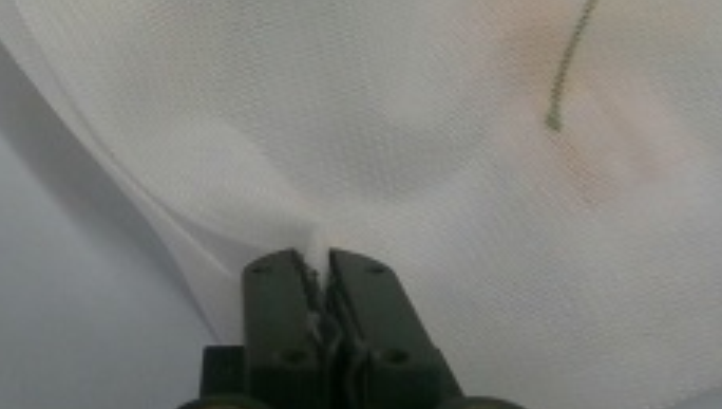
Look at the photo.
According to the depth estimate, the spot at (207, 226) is 4 inches from the camera.
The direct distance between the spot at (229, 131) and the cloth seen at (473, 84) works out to 2 inches.
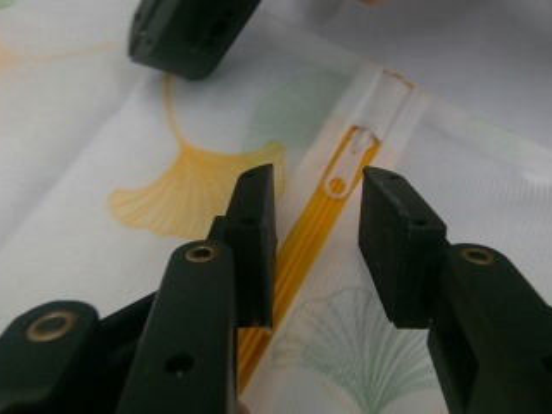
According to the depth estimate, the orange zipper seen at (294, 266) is 4 inches from the camera.
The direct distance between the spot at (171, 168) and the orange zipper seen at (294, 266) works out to 2 inches.
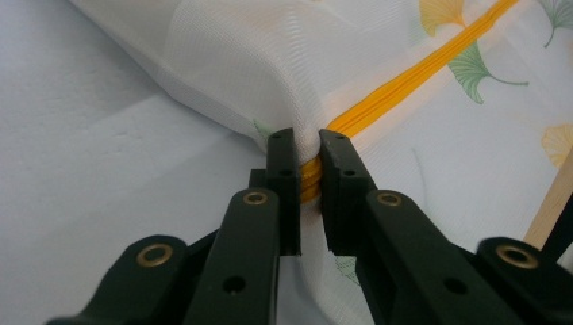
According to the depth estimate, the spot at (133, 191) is 4 inches from the camera.
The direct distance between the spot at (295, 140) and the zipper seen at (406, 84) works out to 4 inches.
